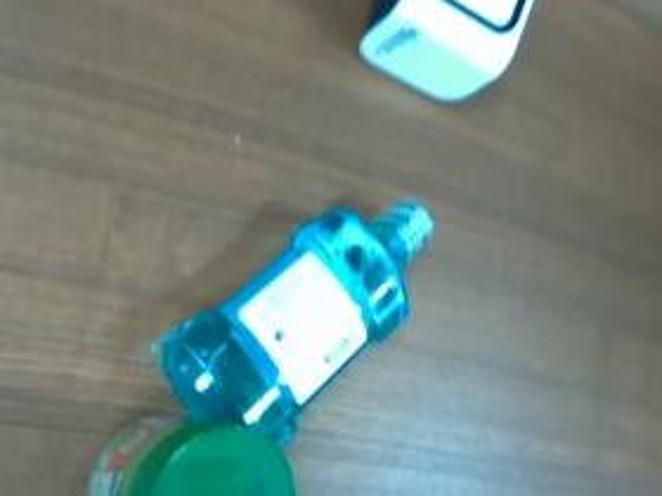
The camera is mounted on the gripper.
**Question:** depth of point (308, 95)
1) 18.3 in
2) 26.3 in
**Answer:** 1

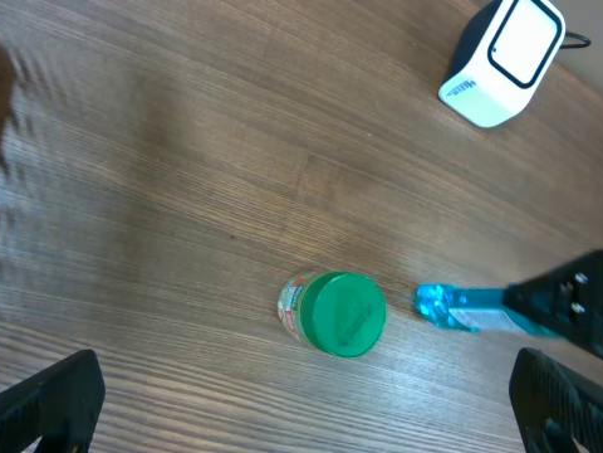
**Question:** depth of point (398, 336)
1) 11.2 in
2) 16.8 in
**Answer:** 2

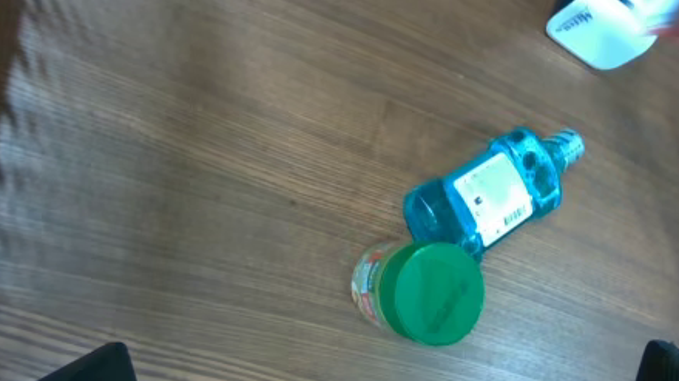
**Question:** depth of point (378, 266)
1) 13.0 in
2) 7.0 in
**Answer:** 1

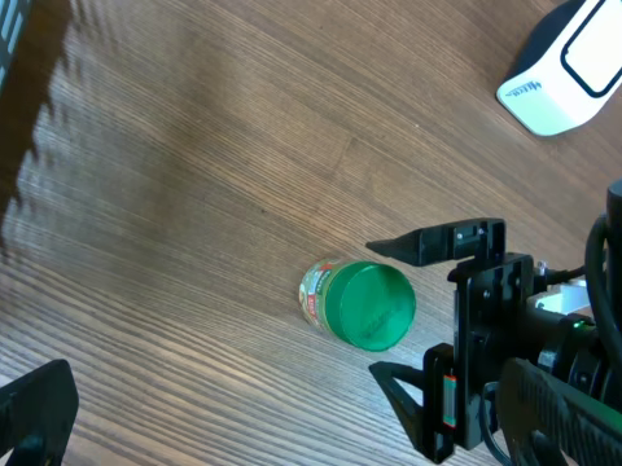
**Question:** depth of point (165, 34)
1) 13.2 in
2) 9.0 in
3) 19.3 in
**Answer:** 1

